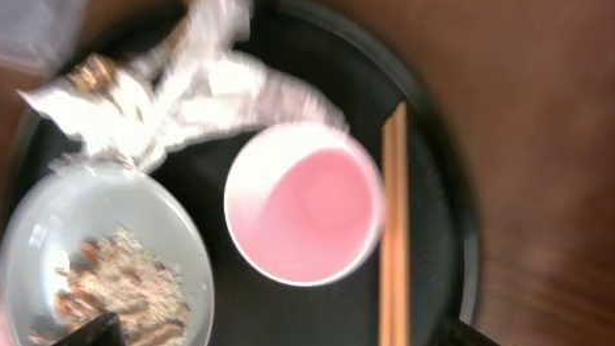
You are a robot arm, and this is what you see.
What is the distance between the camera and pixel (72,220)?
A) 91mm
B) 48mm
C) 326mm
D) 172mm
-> C
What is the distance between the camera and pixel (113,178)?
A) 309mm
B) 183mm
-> A
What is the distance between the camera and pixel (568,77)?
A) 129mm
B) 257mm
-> B
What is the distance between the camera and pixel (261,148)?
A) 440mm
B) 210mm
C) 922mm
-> B
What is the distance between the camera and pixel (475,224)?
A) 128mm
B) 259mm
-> B
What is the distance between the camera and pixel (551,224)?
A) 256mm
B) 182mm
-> A
